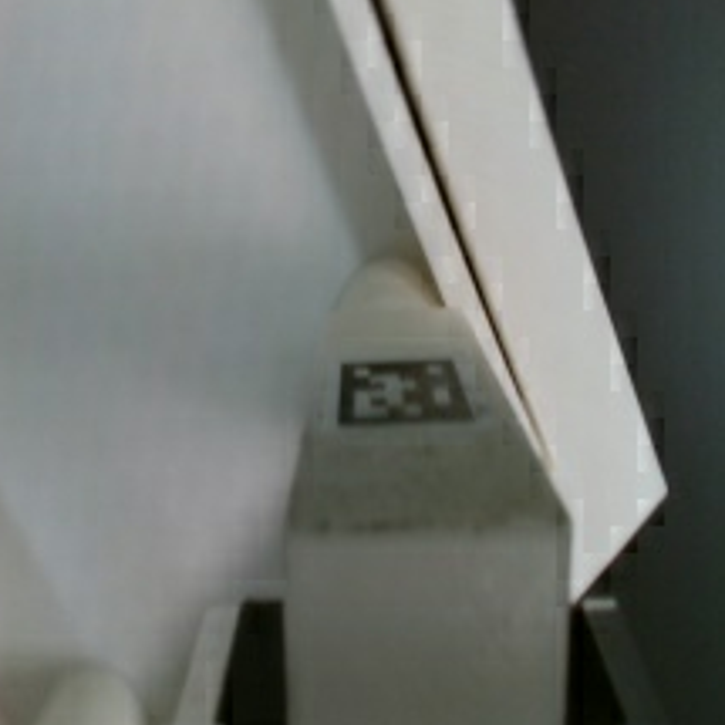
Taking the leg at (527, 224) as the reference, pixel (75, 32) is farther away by 2.1 centimeters.
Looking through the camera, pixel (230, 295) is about 14.8 centimeters away.
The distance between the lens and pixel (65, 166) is 14.3 centimeters.
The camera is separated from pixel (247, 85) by 13.9 centimeters.
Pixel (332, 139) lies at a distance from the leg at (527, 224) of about 5.3 centimeters.
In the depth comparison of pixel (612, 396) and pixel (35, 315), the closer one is pixel (612, 396).
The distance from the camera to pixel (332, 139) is 14.1 centimeters.
